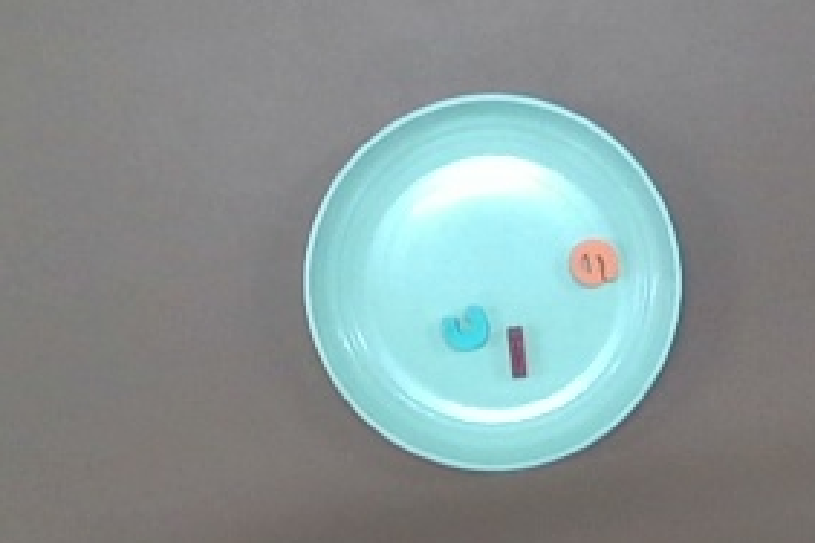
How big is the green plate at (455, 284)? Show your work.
Actual size ≈ 19.6 cm
Edges: (360, 415), (624, 151)
Apparent size = √((624 - 360)² + (415 - 151)²) = 373 px
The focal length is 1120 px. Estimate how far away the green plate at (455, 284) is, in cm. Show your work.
Distance from the camera = focal length · actual size / apparent size = 1120 · 19.6 / 373 = 58.9 cm
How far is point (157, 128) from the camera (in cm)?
60.8
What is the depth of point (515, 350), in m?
0.608
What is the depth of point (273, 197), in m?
0.610
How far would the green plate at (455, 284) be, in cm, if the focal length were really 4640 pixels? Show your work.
Distance from the camera = focal length · actual size / apparent size = 4640 · 19.6 / 373 = 243.8 cm
